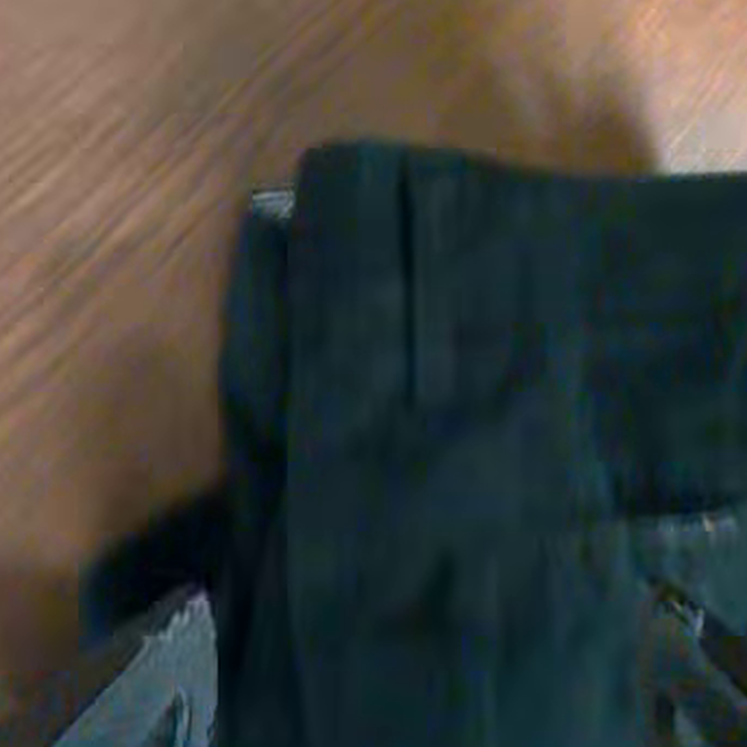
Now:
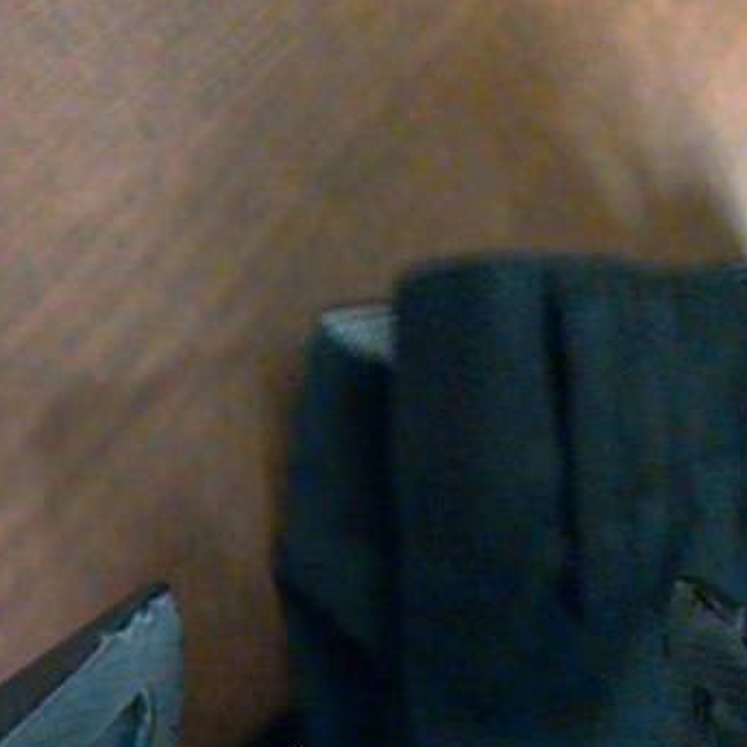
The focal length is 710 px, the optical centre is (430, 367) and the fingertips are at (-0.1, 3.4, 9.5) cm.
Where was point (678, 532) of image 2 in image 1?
[517, 372]
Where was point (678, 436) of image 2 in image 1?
[529, 303]
